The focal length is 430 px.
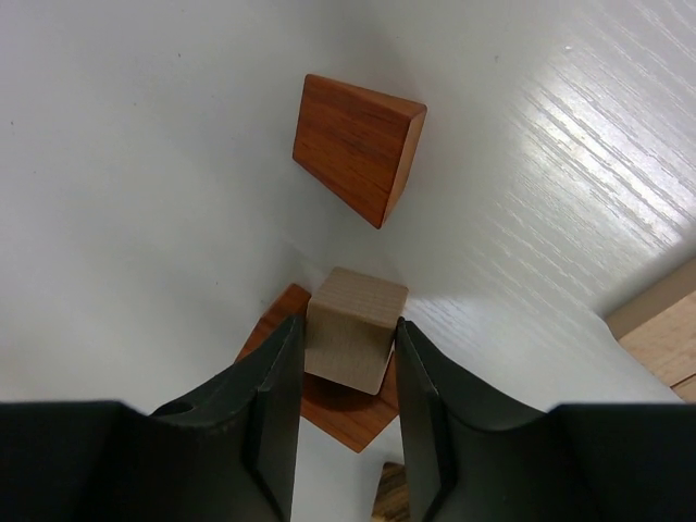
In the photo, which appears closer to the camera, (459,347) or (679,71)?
(679,71)

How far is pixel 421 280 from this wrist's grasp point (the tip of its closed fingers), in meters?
0.03

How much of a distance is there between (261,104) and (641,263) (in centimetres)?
13.8

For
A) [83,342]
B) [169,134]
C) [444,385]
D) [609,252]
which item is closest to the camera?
[444,385]

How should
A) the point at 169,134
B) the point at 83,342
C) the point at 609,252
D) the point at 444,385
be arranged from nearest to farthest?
the point at 444,385 < the point at 609,252 < the point at 169,134 < the point at 83,342

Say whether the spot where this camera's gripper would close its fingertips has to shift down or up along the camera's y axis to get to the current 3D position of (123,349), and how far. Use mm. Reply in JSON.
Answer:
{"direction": "down", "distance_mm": 21}

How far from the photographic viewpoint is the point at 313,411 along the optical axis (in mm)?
159

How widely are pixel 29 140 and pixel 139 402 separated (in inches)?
5.49

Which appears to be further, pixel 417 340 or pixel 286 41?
pixel 286 41

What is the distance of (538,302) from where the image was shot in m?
0.15

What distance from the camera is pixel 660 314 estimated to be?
0.424ft

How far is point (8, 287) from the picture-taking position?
22.2 cm

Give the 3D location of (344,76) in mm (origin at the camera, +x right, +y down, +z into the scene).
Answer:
(-4, -61, 138)

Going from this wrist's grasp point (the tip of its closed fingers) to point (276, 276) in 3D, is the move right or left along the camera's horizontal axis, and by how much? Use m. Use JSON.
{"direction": "left", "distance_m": 0.030}

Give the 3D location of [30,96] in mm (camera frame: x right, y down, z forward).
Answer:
(-132, -69, 172)

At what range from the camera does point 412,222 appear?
0.497 feet

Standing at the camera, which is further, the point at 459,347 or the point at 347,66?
the point at 459,347

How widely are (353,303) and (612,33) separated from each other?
10.8 centimetres

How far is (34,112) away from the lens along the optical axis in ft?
0.57

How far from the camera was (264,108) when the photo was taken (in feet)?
0.49

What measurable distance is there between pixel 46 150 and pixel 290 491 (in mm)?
172

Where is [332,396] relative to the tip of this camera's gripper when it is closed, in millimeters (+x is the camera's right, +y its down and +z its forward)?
(-6, 26, 6)

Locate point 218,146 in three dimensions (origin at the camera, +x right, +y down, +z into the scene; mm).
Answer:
(-52, -45, 159)

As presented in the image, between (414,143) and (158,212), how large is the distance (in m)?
0.11

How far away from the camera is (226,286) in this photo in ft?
0.60

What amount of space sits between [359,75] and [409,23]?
0.069 feet

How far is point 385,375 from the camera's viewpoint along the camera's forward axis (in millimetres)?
149
